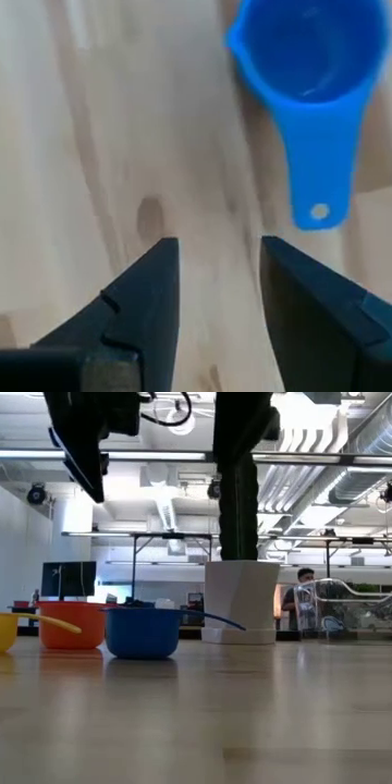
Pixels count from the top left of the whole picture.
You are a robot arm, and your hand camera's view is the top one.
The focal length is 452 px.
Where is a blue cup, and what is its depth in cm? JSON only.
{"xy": [309, 46], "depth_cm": 26.3}
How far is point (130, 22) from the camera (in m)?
0.266
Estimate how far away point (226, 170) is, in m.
0.271
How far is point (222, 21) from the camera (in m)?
0.266
